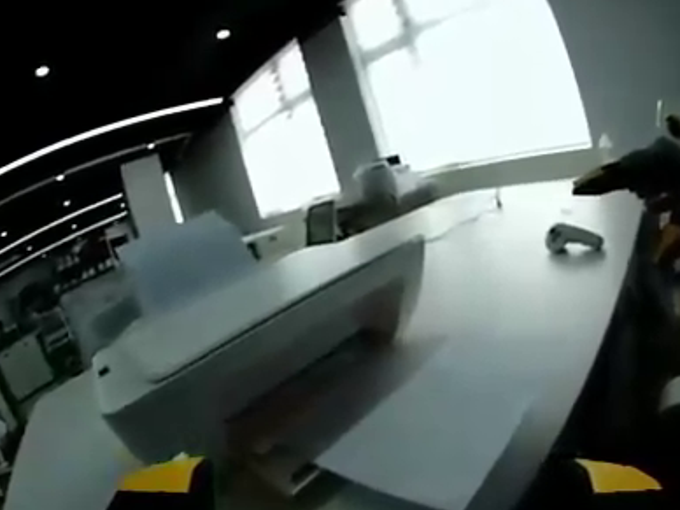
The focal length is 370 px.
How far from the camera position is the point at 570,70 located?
1762mm

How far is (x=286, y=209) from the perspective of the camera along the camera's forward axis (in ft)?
15.45

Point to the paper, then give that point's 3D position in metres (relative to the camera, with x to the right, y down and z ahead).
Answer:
[428, 433], at (0.067, 0.139, 0.260)

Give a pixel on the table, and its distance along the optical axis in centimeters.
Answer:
(524, 276), 61.5 centimeters

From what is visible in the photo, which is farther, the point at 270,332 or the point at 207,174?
the point at 207,174

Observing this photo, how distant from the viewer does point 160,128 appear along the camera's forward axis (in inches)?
202.23

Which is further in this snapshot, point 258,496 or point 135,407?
point 258,496

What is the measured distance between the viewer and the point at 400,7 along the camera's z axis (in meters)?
2.49

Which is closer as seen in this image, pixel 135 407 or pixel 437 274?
pixel 135 407

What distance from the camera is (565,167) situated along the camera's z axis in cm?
203.6

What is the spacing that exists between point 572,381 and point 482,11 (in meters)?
2.62

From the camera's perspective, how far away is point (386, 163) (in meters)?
2.68

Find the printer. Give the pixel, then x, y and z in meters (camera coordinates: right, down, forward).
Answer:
(253,328), at (-0.077, 0.063, 0.315)

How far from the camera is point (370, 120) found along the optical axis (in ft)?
10.24

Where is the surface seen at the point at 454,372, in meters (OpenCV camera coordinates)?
(0.116, 0.119, 0.352)

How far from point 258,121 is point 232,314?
4580mm

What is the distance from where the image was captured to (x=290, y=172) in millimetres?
4375

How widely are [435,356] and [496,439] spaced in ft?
0.59

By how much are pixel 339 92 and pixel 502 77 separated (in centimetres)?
158.7

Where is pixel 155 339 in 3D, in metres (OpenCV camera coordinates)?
(-0.212, 0.089, 0.377)
